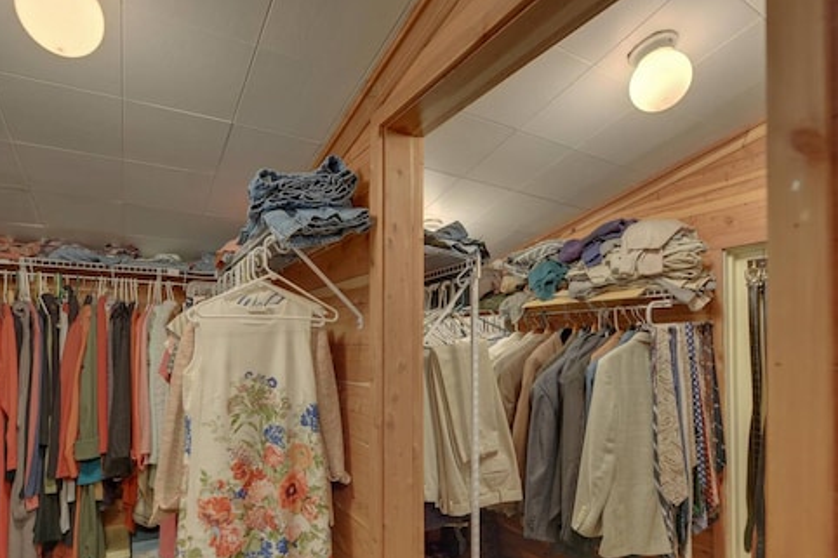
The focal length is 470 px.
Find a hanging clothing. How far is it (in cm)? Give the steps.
Pixel: (459, 430)
Endpoints: (454, 343), (484, 506)
Apparent span = √((484 - 454)² + (506 - 343)²) = 166 px
True span ≈ 50.3 cm
Distance = focal length · true span / apparent span = 470 · 50.3 / 166 = 142.4 cm
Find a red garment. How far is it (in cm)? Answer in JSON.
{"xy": [9, 430], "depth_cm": 157.9}
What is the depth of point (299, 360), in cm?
115.8
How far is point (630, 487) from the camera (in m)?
1.443
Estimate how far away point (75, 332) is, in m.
1.756
